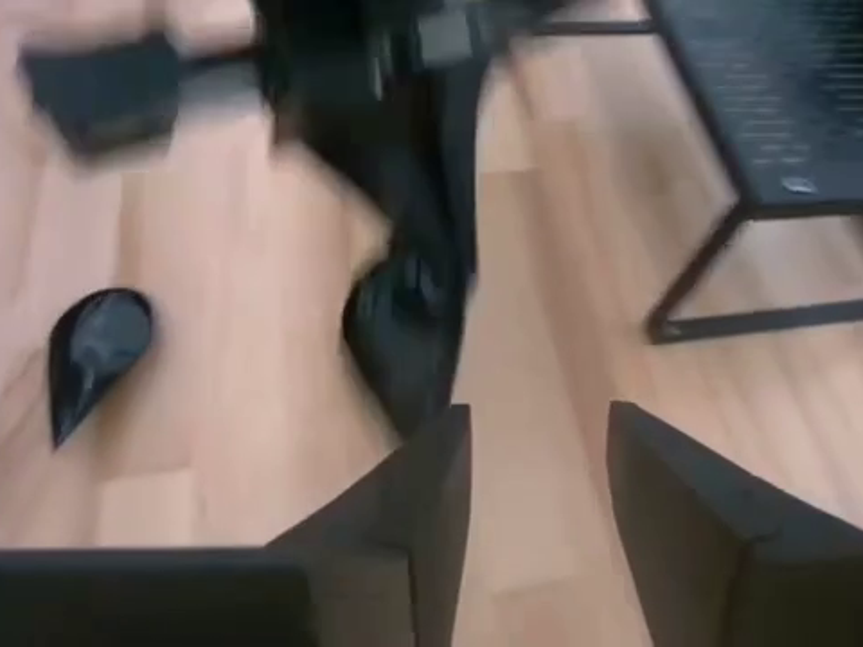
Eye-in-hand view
Q1. I need to know whether the glossy black teardrop plate at x=105, y=331 is less than 10 centimetres from the hand's fingertips.
A. Yes
B. No
A1. B.

